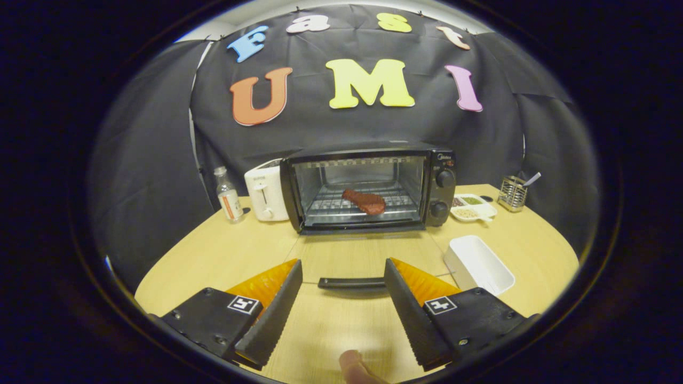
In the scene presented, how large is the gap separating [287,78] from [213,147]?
522mm

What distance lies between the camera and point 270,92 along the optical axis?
0.56 m

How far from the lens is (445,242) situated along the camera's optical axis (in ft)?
1.02

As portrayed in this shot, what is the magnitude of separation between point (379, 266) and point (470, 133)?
79.2 cm

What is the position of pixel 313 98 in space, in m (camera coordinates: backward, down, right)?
(-0.583, -0.444, -0.133)

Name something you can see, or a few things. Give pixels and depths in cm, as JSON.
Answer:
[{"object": "bench", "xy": [213, 256], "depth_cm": 29.1}, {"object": "black toaster oven", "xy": [368, 186], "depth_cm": 52.8}]

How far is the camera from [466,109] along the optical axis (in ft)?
1.82

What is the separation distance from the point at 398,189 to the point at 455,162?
0.22 m

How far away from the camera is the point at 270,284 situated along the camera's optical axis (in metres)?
0.09

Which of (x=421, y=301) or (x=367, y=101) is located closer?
(x=421, y=301)

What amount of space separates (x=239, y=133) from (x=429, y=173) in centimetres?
76.4

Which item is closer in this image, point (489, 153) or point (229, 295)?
point (229, 295)

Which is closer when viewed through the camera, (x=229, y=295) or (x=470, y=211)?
(x=229, y=295)

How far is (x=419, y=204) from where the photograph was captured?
1.151 ft

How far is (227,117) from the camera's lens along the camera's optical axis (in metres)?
0.58

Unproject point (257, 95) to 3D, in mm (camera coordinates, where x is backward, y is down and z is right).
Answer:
(-555, -500, -392)

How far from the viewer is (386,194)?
474 mm

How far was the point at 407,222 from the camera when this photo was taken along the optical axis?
1.147ft
